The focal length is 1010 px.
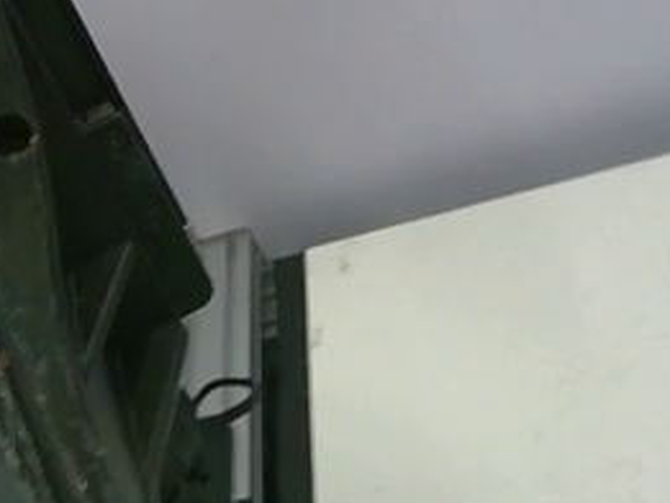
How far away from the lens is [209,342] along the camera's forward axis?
0.696m

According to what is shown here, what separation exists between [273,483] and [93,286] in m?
0.429

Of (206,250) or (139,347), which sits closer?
(139,347)

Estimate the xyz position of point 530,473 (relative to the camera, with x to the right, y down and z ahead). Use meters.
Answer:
(0.097, 0.113, 0.557)

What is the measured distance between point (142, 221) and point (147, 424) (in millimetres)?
48

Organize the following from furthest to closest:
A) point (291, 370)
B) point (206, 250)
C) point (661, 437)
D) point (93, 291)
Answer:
point (206, 250) > point (291, 370) > point (661, 437) > point (93, 291)

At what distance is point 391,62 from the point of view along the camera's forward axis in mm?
719

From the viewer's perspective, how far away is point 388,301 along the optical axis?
0.683 meters

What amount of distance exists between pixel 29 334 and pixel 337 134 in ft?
1.981

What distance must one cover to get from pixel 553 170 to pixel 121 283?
62.7cm

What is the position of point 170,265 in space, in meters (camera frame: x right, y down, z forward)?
(-0.036, 0.003, 0.218)

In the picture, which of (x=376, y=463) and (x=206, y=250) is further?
(x=206, y=250)

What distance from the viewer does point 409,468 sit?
0.581m

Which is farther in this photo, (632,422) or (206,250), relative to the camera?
(206,250)

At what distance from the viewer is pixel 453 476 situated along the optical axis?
569 millimetres

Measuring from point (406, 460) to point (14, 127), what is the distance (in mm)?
443

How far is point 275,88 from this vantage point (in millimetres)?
723

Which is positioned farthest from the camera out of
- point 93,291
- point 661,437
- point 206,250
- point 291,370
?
point 206,250

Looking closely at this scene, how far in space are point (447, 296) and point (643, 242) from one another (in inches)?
4.69

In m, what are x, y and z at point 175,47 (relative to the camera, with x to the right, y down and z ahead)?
(-0.111, -0.143, 0.697)

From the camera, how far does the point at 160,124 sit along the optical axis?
28.98 inches

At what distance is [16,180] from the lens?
0.557 feet

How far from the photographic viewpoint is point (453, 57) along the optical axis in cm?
72.0
